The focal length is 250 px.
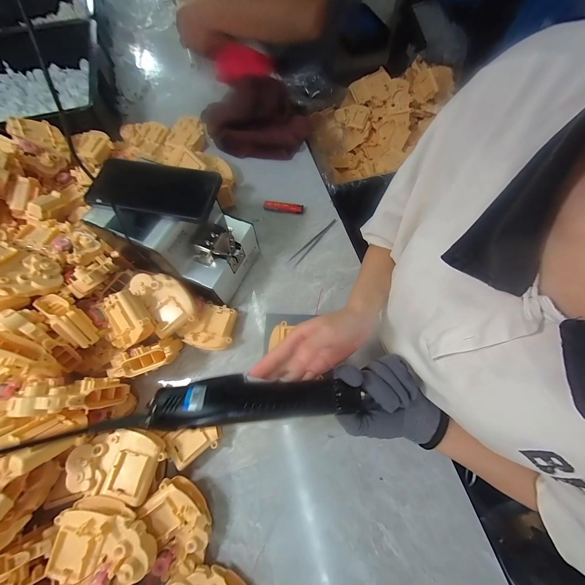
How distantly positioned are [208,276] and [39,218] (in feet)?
0.920

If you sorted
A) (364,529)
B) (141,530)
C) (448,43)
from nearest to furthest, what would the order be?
(141,530), (364,529), (448,43)

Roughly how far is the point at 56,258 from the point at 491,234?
1.684 ft

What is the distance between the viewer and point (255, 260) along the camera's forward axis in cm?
46.0

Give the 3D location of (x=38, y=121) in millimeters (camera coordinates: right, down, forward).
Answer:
(-462, -311, 455)

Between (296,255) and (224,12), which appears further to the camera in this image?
(224,12)

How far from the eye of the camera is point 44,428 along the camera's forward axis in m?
0.276

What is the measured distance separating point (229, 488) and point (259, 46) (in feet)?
3.396

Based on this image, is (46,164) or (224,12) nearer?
(46,164)

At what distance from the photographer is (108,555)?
0.835 ft

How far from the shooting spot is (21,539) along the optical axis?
275 mm

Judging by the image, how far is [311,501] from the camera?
0.320m

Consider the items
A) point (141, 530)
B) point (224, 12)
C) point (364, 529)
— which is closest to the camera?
point (141, 530)

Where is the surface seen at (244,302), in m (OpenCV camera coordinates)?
(-0.082, 0.018, 0.431)

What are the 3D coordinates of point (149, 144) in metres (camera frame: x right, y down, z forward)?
(-0.297, -0.308, 0.521)

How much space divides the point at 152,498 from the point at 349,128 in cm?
89.8

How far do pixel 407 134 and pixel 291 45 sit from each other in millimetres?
477

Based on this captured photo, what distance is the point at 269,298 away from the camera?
0.433 m

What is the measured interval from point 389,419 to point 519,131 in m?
0.274

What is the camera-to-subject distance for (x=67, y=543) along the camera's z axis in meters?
0.262

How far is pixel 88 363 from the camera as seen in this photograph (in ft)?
1.188

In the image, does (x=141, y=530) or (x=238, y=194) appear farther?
(x=238, y=194)

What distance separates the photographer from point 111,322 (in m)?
0.341
